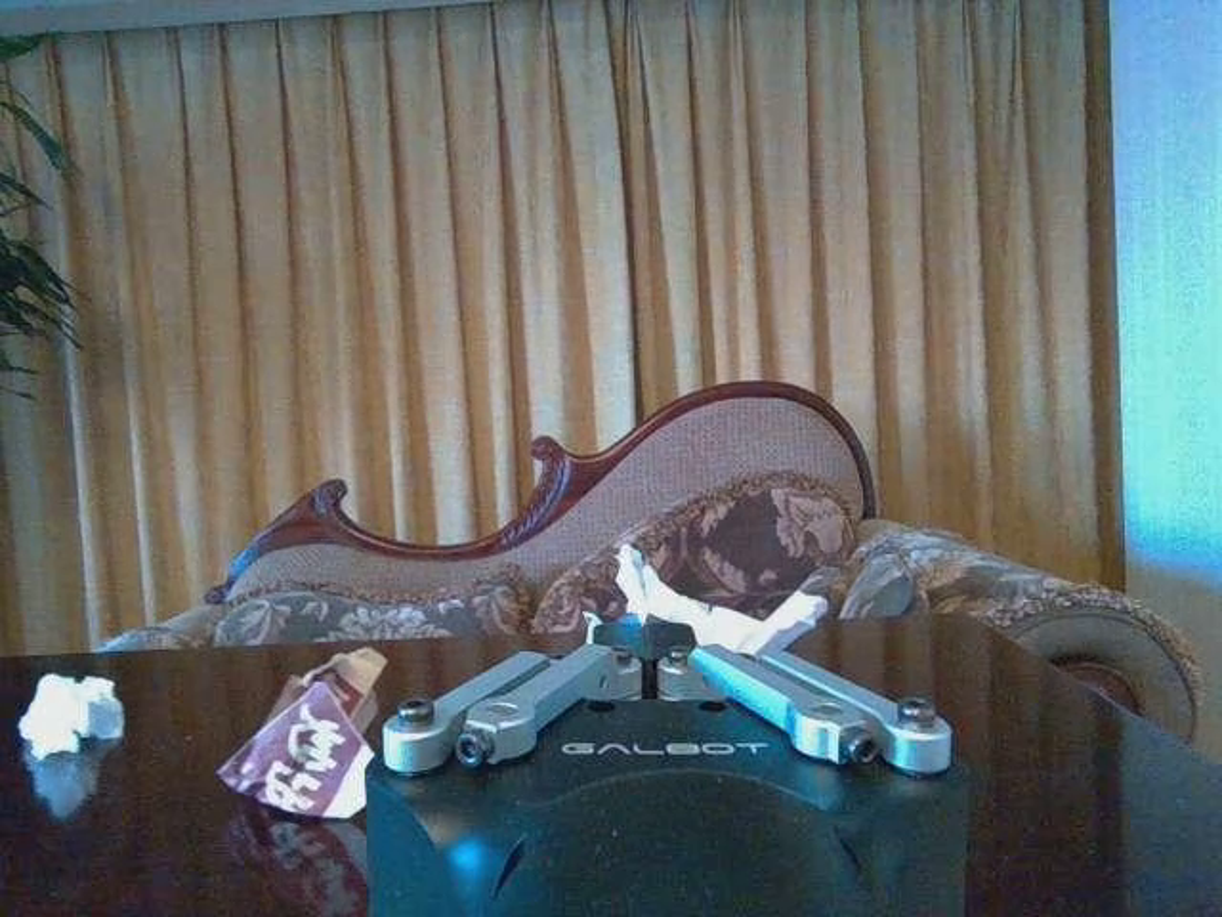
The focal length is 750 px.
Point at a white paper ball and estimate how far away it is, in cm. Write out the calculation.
Location: (69, 711)
Opposite edges: (60, 675), (78, 751)
Span in pixels = √((78 - 60)² + (751 - 675)²) = 78 px
Actual span ≈ 5.4 cm
Depth = focal length × actual span / span in pixels = 750 × 5.4 / 78 = 51.9 cm
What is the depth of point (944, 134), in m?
2.38
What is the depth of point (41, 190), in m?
2.41
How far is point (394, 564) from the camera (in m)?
1.88
